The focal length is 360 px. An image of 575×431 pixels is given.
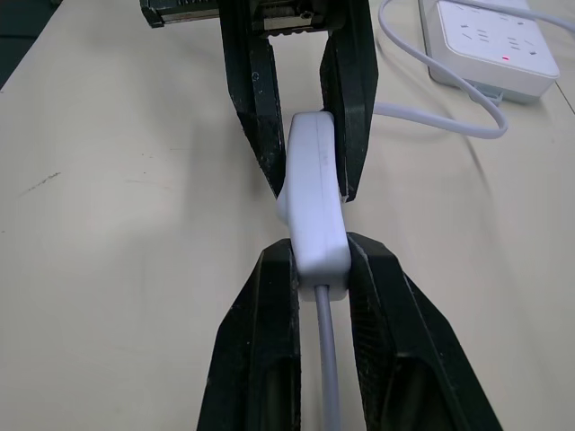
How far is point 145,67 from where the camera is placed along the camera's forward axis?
222mm

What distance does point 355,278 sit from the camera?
0.080 meters

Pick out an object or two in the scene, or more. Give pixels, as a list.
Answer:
- thin white cord (326, 359)

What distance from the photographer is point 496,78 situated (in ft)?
0.837

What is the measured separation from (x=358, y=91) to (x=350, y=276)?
0.062m

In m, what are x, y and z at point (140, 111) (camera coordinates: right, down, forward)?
(-0.082, -0.060, 0.203)

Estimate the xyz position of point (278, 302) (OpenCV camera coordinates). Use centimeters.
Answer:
(-0.1, 1.7, 6.9)

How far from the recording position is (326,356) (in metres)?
0.084

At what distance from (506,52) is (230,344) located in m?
0.299

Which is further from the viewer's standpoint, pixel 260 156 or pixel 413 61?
pixel 413 61

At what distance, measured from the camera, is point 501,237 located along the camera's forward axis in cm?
20.2

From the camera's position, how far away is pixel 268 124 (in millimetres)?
113

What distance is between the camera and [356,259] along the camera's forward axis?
8.1 cm

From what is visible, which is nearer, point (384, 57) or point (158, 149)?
point (158, 149)

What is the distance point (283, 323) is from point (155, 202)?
0.130 meters

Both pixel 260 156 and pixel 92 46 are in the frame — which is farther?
pixel 92 46

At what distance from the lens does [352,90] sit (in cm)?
11.2

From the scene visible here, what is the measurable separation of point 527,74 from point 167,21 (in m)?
0.253
